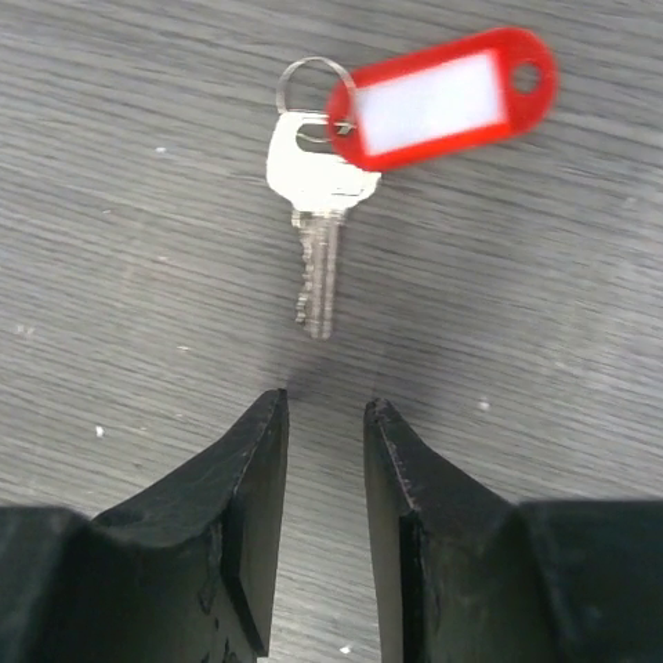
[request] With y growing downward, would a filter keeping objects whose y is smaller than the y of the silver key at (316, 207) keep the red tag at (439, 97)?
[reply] Yes
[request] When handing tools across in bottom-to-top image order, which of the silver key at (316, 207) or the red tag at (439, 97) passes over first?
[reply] The silver key
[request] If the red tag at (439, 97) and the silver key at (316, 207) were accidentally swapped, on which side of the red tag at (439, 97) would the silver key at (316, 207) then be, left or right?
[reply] Right
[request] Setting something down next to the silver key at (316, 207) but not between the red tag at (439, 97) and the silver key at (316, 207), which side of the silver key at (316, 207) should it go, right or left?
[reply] Left
